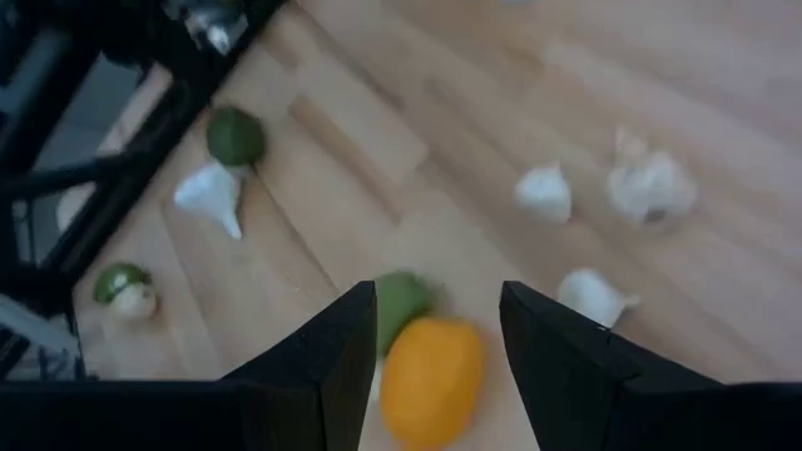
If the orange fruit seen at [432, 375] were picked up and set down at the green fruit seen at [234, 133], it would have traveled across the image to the left.
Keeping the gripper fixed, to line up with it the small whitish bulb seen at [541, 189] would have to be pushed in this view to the left.
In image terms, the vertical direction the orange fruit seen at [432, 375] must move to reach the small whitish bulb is up.
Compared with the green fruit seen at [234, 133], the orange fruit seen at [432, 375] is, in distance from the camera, closer.
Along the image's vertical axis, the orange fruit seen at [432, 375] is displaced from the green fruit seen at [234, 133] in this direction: down.
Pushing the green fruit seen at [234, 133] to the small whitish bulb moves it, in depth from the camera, closer
